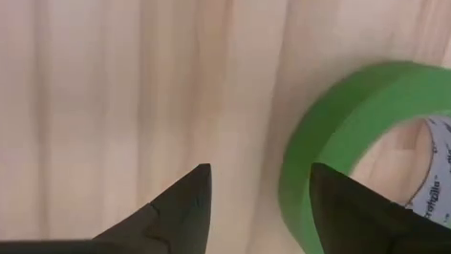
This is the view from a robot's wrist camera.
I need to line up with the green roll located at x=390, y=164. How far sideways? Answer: 77 millimetres to the right
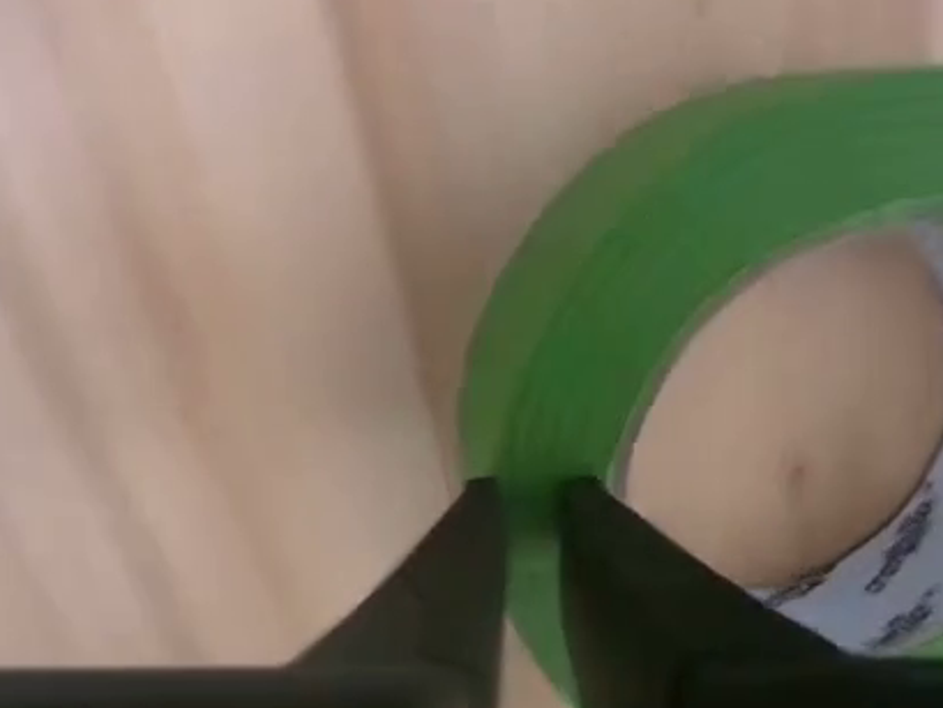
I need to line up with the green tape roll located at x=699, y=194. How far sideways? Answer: 19 millimetres to the right
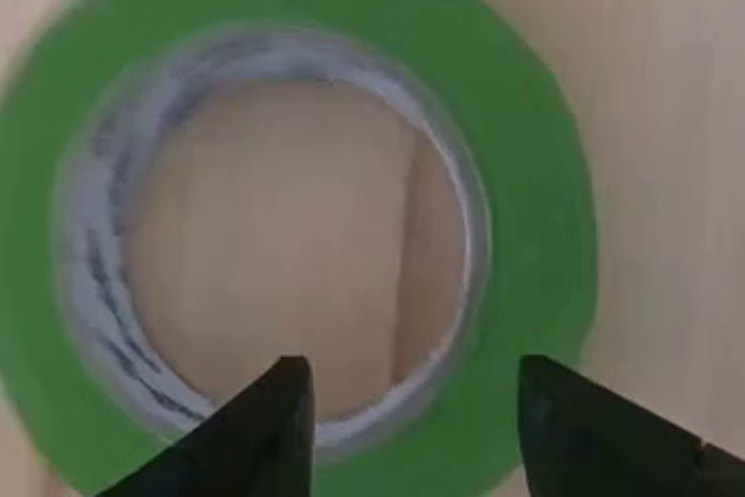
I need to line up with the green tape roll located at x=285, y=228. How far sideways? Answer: 26 millimetres to the left
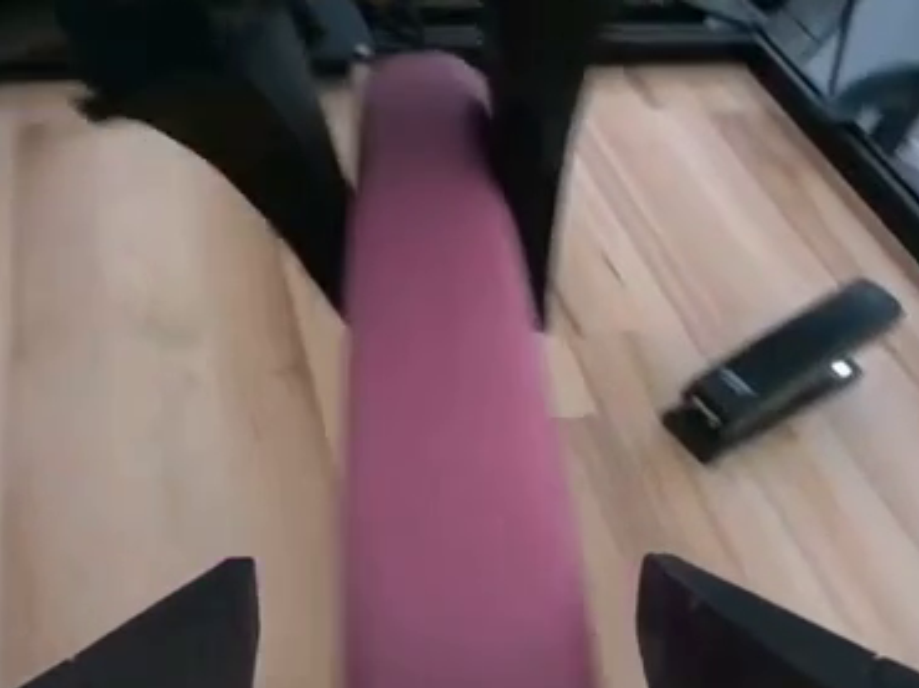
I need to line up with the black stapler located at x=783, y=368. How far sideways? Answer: 176 millimetres to the right
